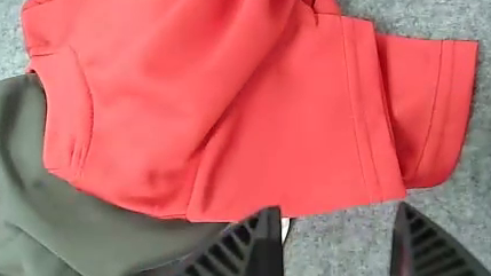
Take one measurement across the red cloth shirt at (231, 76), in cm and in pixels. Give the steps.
Real size ≈ 21.2 cm
Edge pixels: (48, 105), (458, 41)
Size in the image = √((458 − 48)² + (105 − 41)²) = 415 px
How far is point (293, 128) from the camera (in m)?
0.254
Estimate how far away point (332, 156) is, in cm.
24.8
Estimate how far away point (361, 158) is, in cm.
25.2
